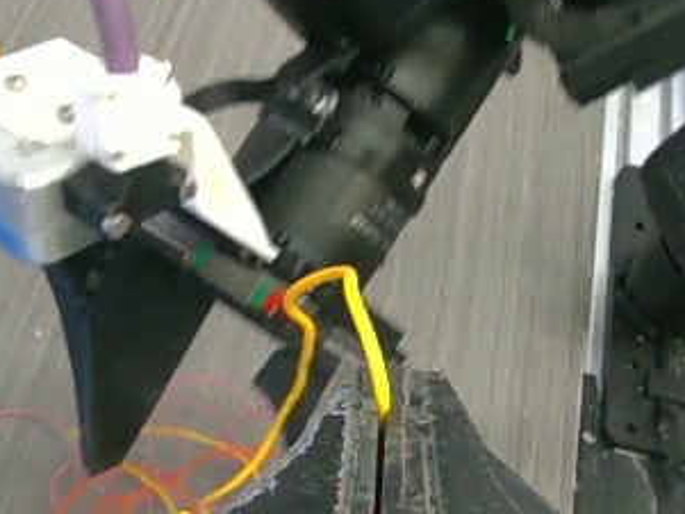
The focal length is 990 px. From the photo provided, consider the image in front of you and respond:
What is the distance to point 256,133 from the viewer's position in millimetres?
298

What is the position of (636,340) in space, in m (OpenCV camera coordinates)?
(0.172, 0.048, 0.562)

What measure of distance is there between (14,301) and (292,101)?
0.958ft

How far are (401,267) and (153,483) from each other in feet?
0.61

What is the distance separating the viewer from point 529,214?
2.004 ft

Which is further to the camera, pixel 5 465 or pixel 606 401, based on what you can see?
pixel 606 401

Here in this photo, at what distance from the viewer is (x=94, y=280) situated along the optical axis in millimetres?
316

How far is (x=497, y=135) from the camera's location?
643 mm

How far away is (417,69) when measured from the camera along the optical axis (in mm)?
282

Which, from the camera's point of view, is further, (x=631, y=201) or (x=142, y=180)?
(x=631, y=201)

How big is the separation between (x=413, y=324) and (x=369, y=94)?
28.4cm

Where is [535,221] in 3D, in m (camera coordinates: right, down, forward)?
(0.122, -0.022, 0.609)

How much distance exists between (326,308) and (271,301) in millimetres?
15

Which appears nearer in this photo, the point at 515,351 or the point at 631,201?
the point at 515,351

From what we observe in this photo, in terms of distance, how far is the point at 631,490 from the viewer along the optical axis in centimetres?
51.8

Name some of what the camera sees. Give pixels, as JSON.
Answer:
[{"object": "yellow cable", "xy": [356, 310]}]

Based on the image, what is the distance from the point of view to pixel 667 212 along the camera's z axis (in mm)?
492

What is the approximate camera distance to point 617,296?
0.57 m
